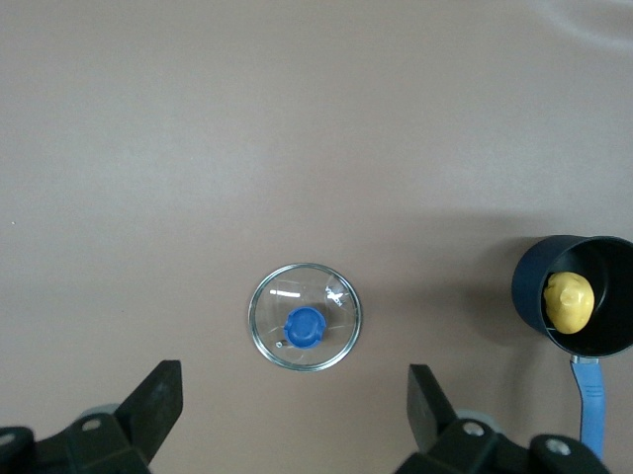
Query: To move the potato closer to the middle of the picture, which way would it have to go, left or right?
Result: Left
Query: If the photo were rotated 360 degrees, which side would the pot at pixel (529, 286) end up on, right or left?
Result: Right
